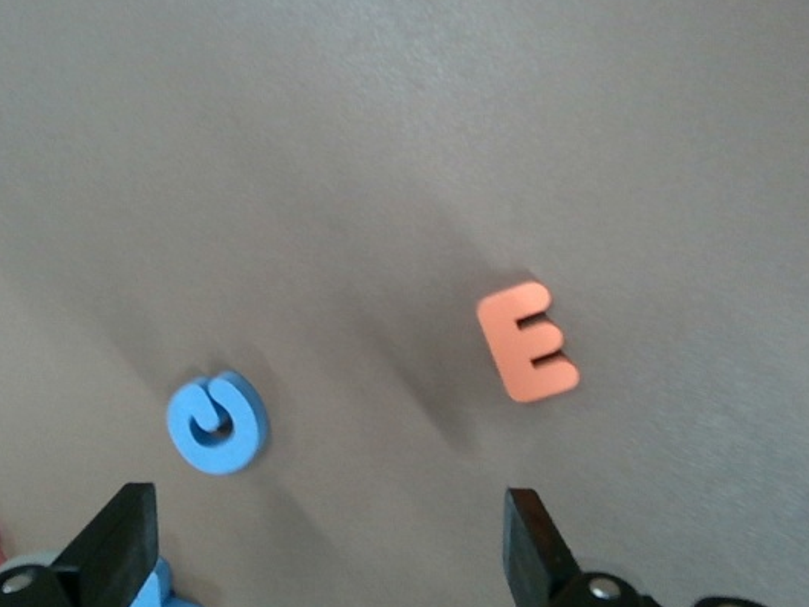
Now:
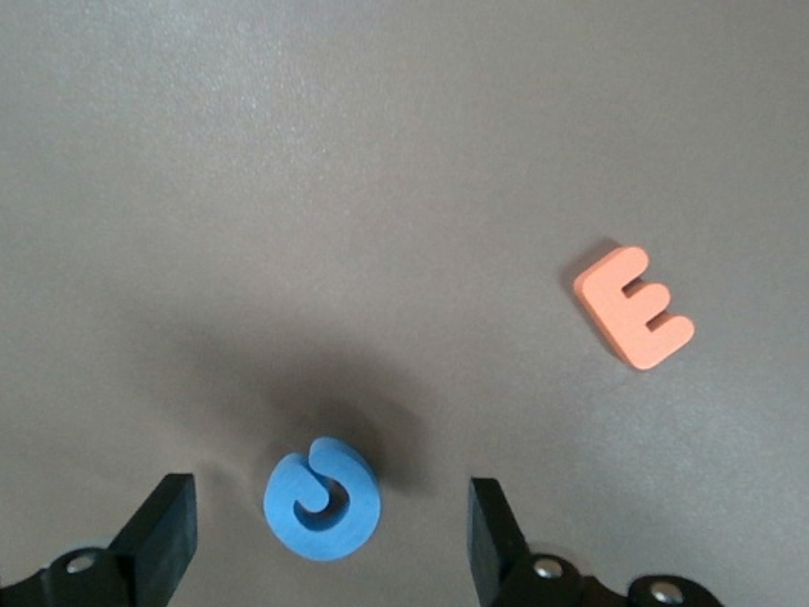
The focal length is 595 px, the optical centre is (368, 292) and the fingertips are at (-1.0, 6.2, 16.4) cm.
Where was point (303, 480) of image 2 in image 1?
[201, 402]
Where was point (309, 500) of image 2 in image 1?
[203, 420]
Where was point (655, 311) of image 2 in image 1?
[543, 350]
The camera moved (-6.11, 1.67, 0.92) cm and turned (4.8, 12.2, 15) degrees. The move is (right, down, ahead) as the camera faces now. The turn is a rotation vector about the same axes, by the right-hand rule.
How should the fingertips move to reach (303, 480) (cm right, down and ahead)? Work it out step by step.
Match in image 1: (201, 402)
Lens distortion: small
Corrected for the turn = (201, 402) rotated by (-4.8, -12.2, -15) degrees = (95, 528)
Parallax in x = 95 - 303 = -208 px
Pixels from centre = 95 - 368 = -273 px
Depth = (focal length * move right - pixels from centre * move ahead) / parallax = (595 * (-6.11) - (-273) * 0.92) / (-208) = (-3635.45 - (-251.16)) / (-208) = -3384.29 / (-208) = 16.3 cm
Right of the camera = (x - centre x) * depth / focal length = (303 - 368) * 16.3 / 595 = -1.8 cm
Down from the camera = (y - centre y) * depth / focal length = (480 - 292) * 16.3 / 595 = 5.2 cm
From the fingertips = (right, down, depth) - fingertips = (-1.8, 5.2, 16.3) - (-1.0, 6.2, 16.4) = (-0.8, -1.0, -0.1) cm
Between the fingers? maybe
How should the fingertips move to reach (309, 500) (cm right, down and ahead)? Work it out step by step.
Match in image 1: (203, 420)
Lens distortion: small
Corrected for the turn = (203, 420) rotated by (-4.8, -12.2, -15) degrees = (102, 546)
Parallax in x = 102 - 309 = -207 px
Pixels from centre = 102 - 368 = -266 px
Depth = (focal length * move right - pixels from centre * move ahead) / parallax = (595 * (-6.11) - (-266) * 0.92) / (-207) = (-3635.45 - (-244.72)) / (-207) = -3390.73 / (-207) = 16.4 cm
Right of the camera = (x - centre x) * depth / focal length = (309 - 368) * 16.4 / 595 = -1.6 cm
Down from the camera = (y - centre y) * depth / focal length = (500 - 292) * 16.4 / 595 = 5.7 cm
From the fingertips = (right, down, depth) - fingertips = (-1.6, 5.7, 16.4) - (-1.0, 6.2, 16.4) = (-0.6, -0.5, 0.0) cm
Between the fingers? yes
